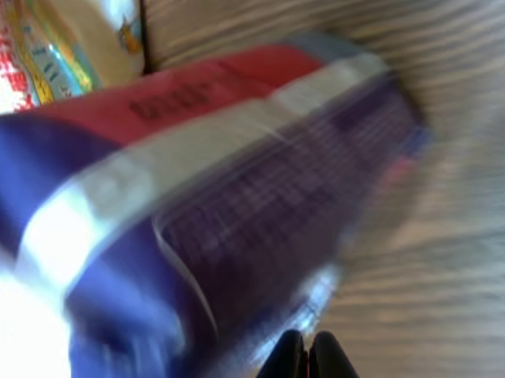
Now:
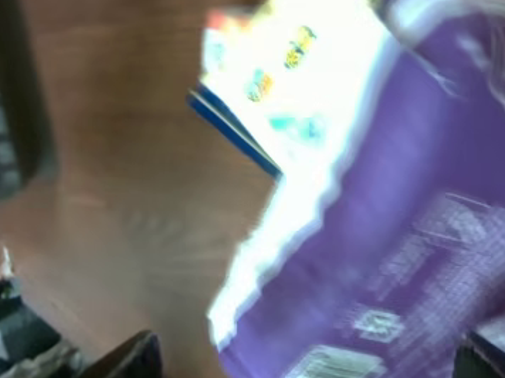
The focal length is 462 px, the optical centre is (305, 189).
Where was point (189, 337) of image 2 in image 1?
hidden
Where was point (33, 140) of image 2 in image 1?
out of view
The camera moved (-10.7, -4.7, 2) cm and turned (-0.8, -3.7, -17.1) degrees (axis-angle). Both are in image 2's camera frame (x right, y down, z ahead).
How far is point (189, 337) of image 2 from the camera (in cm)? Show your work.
Match in image 1: hidden, so can't triangulate
Depth by eye ≈ 41.1 cm
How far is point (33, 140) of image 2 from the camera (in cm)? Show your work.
Match in image 1: out of view, so can't triangulate
Depth by eye ≈ 50.0 cm
